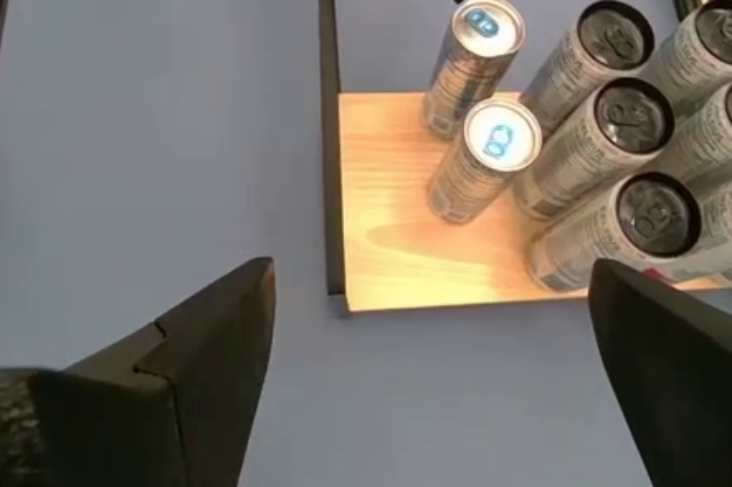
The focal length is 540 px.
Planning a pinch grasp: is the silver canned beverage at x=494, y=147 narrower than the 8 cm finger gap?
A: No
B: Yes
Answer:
B
